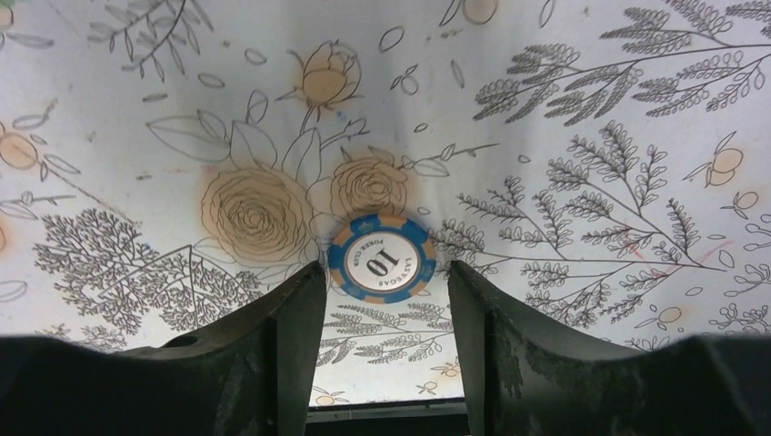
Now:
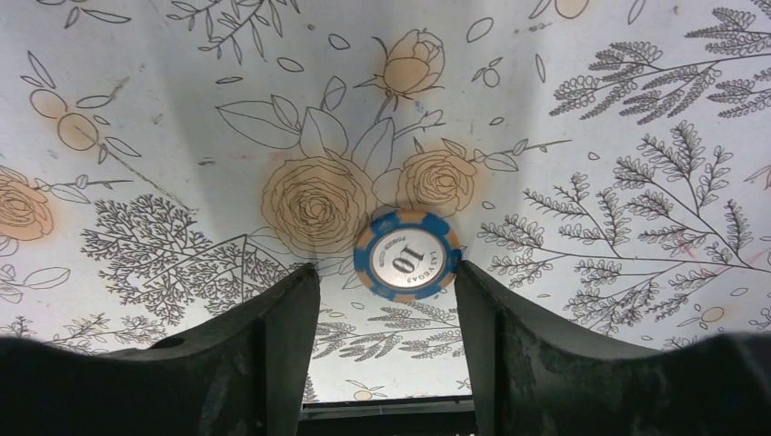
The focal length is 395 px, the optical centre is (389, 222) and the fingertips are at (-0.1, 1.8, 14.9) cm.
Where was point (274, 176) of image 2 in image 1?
[210, 188]
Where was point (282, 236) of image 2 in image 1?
[225, 246]
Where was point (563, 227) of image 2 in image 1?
[503, 230]
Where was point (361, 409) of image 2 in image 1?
[332, 413]
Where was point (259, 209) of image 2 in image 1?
[200, 220]
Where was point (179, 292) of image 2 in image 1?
[133, 302]
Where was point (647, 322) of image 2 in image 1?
[603, 323]
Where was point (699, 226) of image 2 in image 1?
[643, 226]
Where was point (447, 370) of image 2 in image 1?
[405, 374]
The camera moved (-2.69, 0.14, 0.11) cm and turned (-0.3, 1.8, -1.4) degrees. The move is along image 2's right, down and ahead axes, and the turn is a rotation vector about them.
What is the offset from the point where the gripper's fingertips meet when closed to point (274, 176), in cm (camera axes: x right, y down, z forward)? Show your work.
In image 1: (210, 188)
Lens distortion: small
Corrected for the turn = (210, 188) rotated by (0.3, -1.8, 1.4) degrees = (196, 181)
Parallax in x = 196 − 274 = -78 px
Pixels from centre = 196 − 389 = -193 px
Depth = (focal length × move right − pixels from centre × move ahead) / parallax = (395 × (-2.69) − (-193) × 0.11) / (-78) = (-1062.55 − (-21.23)) / (-78) = -1041.32 / (-78) = 13.4 cm
Right of the camera = (x − centre x) × depth / focal length = (274 − 389) × 13.4 / 395 = -3.9 cm
Down from the camera = (y − centre y) × depth / focal length = (176 − 222) × 13.4 / 395 = -1.6 cm
From the fingertips = (right, down, depth) − fingertips = (-3.9, -1.6, 13.4) − (-0.1, 1.8, 14.9) = (-3.8, -3.4, -1.5) cm
Between the fingers? no
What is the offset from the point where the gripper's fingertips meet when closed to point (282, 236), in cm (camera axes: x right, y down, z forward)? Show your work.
In image 1: (225, 246)
Lens distortion: small
Corrected for the turn = (225, 246) rotated by (0.3, -1.8, 1.4) degrees = (210, 240)
Parallax in x = 210 − 282 = -72 px
Pixels from centre = 210 − 389 = -179 px
Depth = (focal length × move right − pixels from centre × move ahead) / parallax = (395 × (-2.69) − (-179) × 0.11) / (-72) = (-1062.55 − (-19.69)) / (-72) = -1042.86 / (-72) = 14.5 cm
Right of the camera = (x − centre x) × depth / focal length = (282 − 389) × 14.5 / 395 = -3.9 cm
Down from the camera = (y − centre y) × depth / focal length = (236 − 222) × 14.5 / 395 = 0.5 cm
From the fingertips = (right, down, depth) − fingertips = (-3.9, 0.5, 14.5) − (-0.1, 1.8, 14.9) = (-3.8, -1.3, -0.4) cm
Between the fingers? maybe
